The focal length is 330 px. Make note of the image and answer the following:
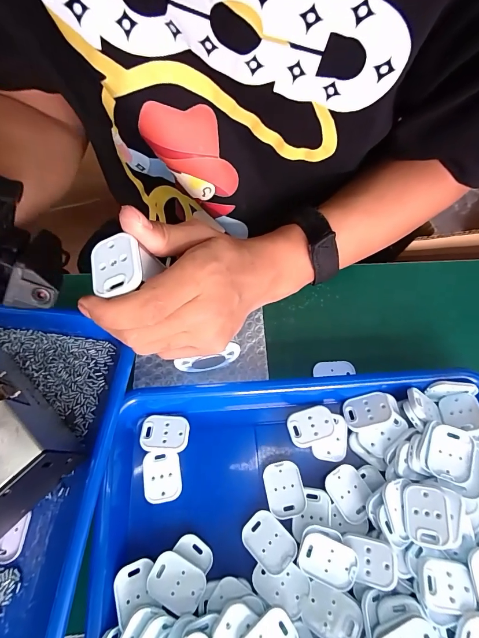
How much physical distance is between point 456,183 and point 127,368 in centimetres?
31.8

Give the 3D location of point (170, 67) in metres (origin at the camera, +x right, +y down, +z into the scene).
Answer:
(-0.045, -0.163, 0.217)

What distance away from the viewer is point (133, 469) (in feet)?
0.905

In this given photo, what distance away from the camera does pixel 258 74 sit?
0.690ft

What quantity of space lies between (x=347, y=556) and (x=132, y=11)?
38.1 cm

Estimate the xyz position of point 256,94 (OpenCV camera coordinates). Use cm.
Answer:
(1.1, -15.1, 22.5)

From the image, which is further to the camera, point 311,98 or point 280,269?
point 280,269

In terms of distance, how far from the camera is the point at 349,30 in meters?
0.175

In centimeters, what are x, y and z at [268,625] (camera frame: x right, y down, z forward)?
(1.9, 20.5, 22.3)

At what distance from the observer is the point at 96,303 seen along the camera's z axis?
18.3cm

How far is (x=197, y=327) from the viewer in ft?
0.705

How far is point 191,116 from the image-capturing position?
0.793 feet

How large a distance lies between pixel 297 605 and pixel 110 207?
539 millimetres

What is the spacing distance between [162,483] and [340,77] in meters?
0.311

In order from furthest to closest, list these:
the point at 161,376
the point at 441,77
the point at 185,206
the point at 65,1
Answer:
the point at 185,206, the point at 161,376, the point at 441,77, the point at 65,1

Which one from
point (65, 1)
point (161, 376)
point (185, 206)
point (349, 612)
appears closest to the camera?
point (65, 1)

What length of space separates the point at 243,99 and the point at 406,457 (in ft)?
0.963

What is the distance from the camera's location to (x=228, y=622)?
22.1 centimetres

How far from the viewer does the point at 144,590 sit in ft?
0.780

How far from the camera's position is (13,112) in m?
0.270

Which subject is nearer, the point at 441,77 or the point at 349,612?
the point at 441,77

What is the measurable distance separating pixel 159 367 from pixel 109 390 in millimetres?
48

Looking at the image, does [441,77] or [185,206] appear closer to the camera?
[441,77]
